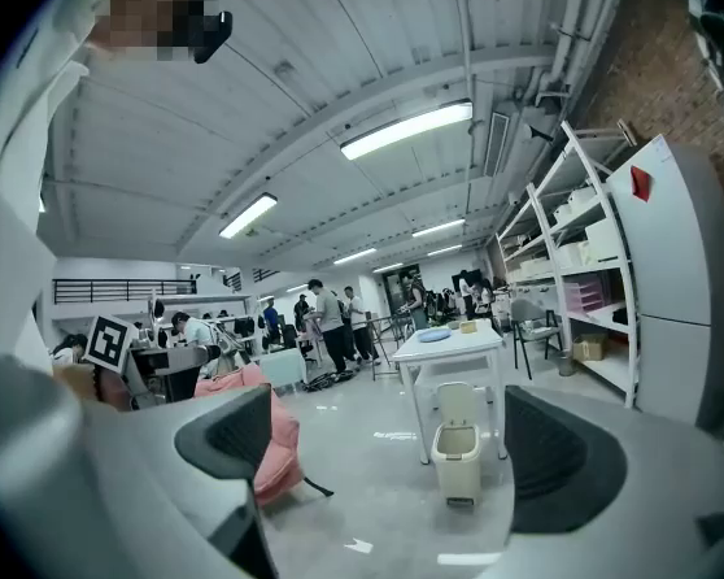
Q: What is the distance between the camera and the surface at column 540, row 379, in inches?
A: 56.0 in or so.
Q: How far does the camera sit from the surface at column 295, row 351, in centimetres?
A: I'd estimate 320.7 cm.
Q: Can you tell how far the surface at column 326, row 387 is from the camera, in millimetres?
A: It's roughly 3012 mm from the lens.
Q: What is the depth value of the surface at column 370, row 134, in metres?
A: Close to 1.488 m.
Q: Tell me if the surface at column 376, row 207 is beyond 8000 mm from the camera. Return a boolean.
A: False
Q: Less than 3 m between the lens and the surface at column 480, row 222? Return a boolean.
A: False
